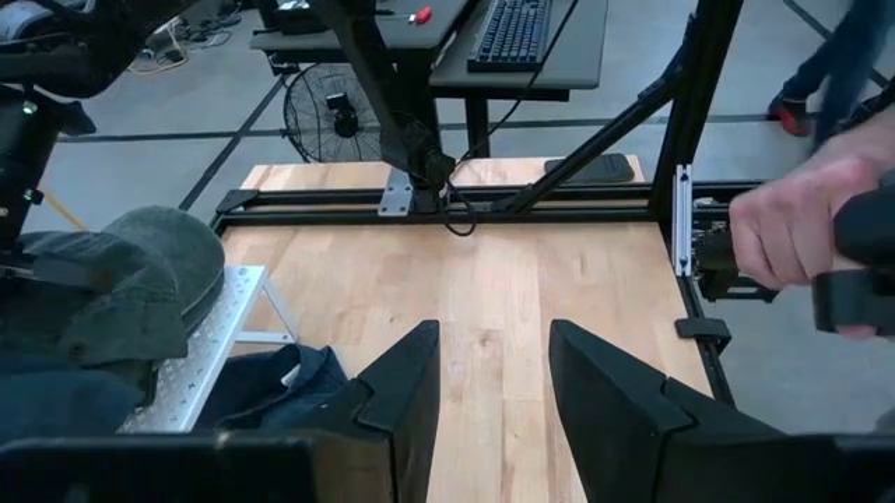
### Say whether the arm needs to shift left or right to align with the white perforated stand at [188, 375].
left

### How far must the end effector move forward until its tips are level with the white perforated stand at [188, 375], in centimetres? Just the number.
26.3

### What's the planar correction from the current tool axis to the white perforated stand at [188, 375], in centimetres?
left: 26.0; down: 19.5

